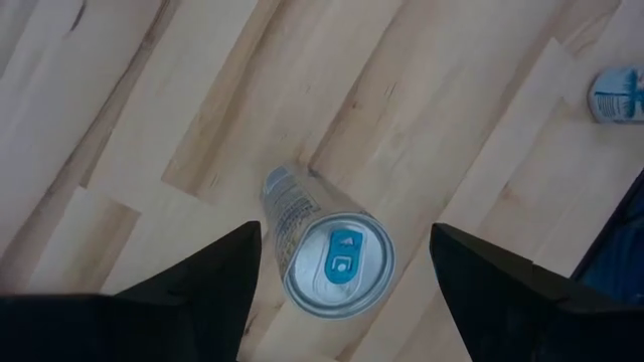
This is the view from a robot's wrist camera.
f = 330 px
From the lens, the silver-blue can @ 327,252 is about 141 mm away.
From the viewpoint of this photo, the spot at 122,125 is 231 mm away.
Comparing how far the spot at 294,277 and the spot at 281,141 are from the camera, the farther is the spot at 281,141.
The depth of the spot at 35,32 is 209 mm.
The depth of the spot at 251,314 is 286 mm.
